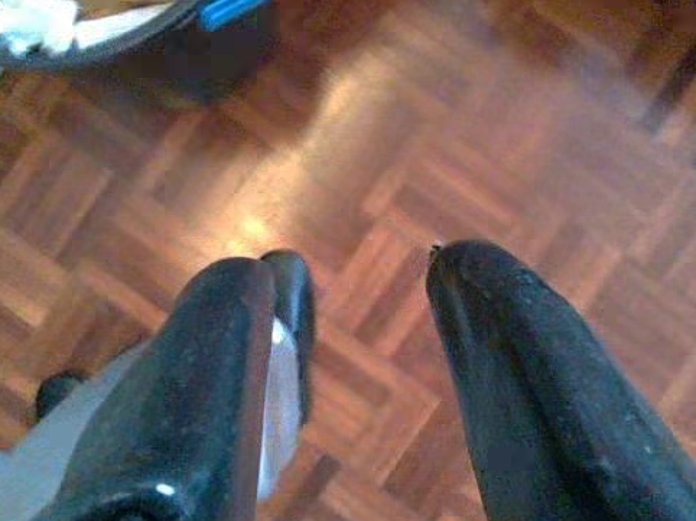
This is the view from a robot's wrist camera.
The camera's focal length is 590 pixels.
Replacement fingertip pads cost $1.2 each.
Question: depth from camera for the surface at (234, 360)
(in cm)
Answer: about 6.8 centimetres

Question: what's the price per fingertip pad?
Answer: $1.2

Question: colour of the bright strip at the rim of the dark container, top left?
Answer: Blue

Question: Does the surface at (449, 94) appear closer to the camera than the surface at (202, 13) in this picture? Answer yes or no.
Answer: no

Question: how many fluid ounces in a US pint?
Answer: 16 fluid ounces

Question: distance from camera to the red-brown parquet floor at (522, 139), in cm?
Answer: about 63.7 centimetres

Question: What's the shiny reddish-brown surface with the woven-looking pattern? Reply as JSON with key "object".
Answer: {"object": "parquet floor"}

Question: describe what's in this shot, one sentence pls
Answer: Two dark gripper fingers point out over a shiny wooden parquet floor, with a pale object partly hidden behind the left finger and a dark container holding white stuff at the top left.

